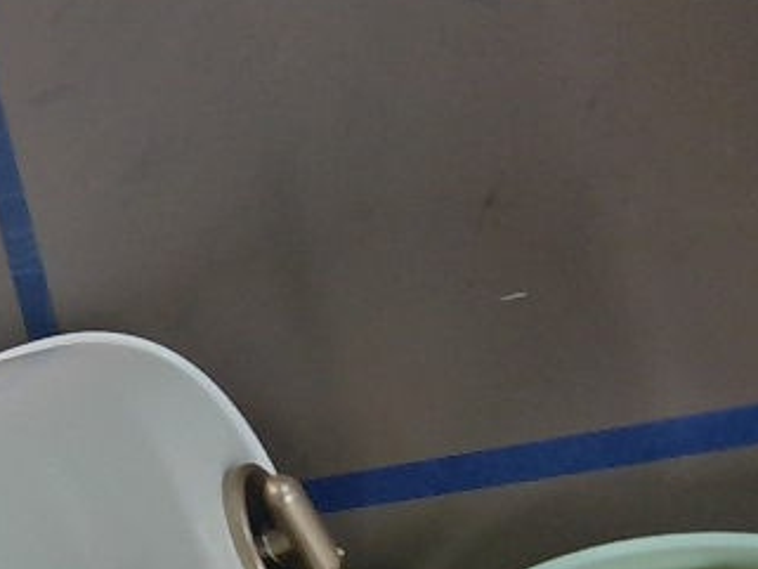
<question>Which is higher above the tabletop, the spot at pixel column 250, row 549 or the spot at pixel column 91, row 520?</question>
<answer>spot at pixel column 91, row 520</answer>
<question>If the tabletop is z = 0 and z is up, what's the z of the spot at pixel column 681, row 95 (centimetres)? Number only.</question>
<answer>0</answer>
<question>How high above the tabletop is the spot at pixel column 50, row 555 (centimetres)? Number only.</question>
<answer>13</answer>
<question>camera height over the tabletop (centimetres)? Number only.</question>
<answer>28</answer>
